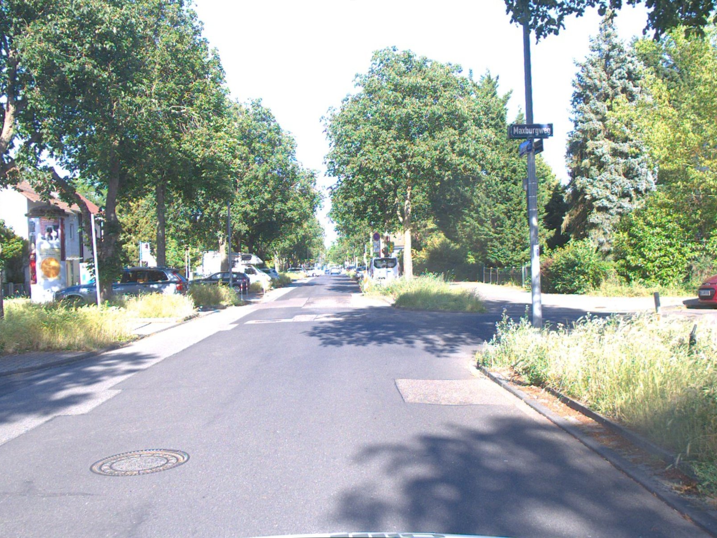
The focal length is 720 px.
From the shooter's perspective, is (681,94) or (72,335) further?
(681,94)

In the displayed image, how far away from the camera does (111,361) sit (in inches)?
519

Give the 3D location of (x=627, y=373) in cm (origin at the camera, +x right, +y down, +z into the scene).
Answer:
(259, 96, 702)

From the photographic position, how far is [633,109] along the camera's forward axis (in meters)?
25.3

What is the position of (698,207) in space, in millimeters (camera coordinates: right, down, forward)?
(12423, -2151, 26594)

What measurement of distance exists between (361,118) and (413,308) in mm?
11995

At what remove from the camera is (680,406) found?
545cm

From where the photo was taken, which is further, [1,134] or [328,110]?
[328,110]

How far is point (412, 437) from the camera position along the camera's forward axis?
6498 mm

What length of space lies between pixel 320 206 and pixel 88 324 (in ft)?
120

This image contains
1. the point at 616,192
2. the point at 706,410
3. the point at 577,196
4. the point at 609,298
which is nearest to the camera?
the point at 706,410

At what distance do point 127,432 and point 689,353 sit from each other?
19.4 feet

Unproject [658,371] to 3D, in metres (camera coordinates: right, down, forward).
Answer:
(2.82, 0.92, 6.86)

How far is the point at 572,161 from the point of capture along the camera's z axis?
47414 millimetres

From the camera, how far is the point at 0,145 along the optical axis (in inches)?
652

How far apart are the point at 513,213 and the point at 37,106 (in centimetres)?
3120

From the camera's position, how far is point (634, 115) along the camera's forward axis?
85.1ft

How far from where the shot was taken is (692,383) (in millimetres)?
5699

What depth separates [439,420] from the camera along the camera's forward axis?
24.1 ft

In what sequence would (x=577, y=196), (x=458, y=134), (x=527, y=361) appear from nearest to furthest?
(x=527, y=361), (x=458, y=134), (x=577, y=196)

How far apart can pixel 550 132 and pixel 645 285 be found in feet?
50.4

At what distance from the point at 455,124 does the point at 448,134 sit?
79 centimetres

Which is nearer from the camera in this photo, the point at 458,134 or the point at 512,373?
the point at 512,373
